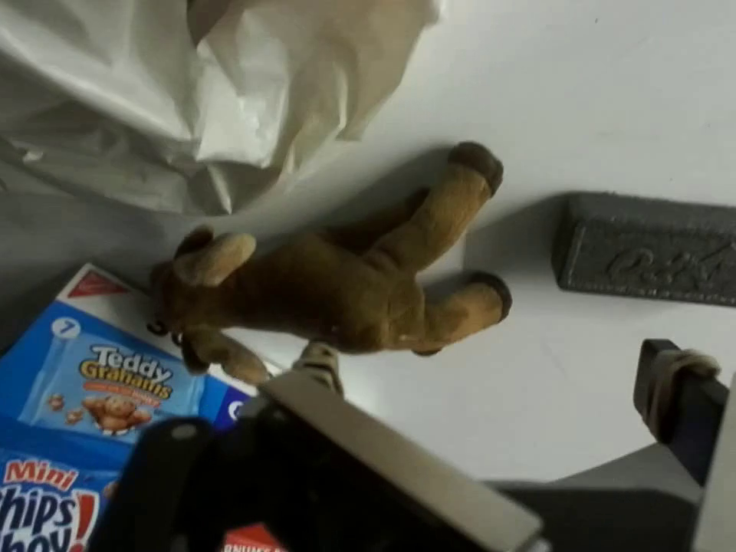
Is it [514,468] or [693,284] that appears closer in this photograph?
[693,284]

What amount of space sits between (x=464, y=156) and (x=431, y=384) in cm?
19.3

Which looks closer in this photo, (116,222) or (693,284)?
(693,284)

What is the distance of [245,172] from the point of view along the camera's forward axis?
11.11 inches

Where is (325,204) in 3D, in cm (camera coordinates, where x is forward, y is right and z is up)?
(32.8, -2.5, 4.2)

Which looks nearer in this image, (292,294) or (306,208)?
(292,294)

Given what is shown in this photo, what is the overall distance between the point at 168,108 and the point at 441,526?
0.188 meters

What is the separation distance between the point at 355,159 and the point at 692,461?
223mm

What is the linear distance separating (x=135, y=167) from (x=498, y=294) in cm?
20.8

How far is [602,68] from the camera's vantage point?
0.264 meters

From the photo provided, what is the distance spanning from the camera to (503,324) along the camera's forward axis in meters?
0.366

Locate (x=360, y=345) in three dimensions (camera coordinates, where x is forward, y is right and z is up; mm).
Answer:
(265, -3, -33)

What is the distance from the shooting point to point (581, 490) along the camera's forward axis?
93 millimetres

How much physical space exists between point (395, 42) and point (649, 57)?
118mm

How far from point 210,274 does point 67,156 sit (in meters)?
0.102

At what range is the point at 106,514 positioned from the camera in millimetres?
83

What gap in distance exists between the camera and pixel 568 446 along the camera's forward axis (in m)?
0.441

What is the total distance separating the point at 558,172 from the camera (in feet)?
0.972

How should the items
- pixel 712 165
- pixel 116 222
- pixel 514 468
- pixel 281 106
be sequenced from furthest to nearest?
pixel 514 468, pixel 116 222, pixel 712 165, pixel 281 106

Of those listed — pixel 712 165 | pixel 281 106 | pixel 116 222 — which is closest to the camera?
pixel 281 106

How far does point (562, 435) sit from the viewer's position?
434 millimetres

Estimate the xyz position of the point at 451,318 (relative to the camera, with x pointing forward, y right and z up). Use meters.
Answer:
(0.294, 0.044, -0.022)

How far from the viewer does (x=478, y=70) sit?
0.272m
